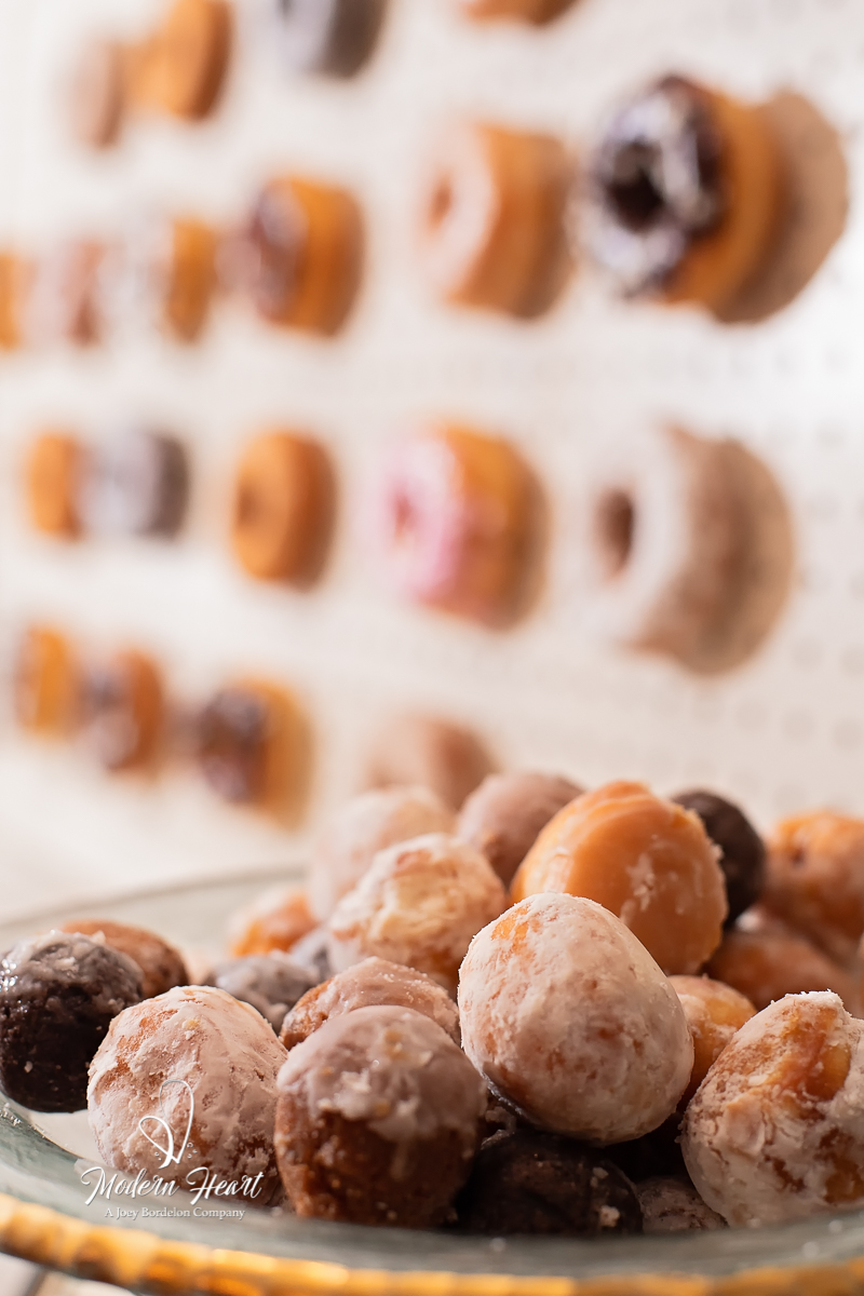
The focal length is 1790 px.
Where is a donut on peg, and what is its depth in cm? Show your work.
Location: (683, 193)
Edges: (673, 302), (693, 82)
Apparent size = sqrt((693 - 673)^2 + (302 - 82)^2) = 221 px
Physical size: about 8.2 cm
Depth = focal length * physical size / apparent size = 1790 * 8.2 / 221 = 66.4 cm
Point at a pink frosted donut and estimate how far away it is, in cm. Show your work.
Location: (456, 523)
Edges: (441, 429), (472, 616)
Apparent size = sqrt((472 - 441)^2 + (616 - 429)^2) = 190 px
Physical size: about 8.2 cm
Depth = focal length * physical size / apparent size = 1790 * 8.2 / 190 = 77.3 cm
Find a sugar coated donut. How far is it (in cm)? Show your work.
Location: (682, 547)
Edges: (645, 430), (723, 666)
Apparent size = sqrt((723 - 645)^2 + (666 - 430)^2) = 249 px
Physical size: about 9.5 cm
Depth = focal length * physical size / apparent size = 1790 * 9.5 / 249 = 68.3 cm
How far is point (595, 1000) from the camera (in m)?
0.377
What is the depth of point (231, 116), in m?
0.971
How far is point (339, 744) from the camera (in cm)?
90.4
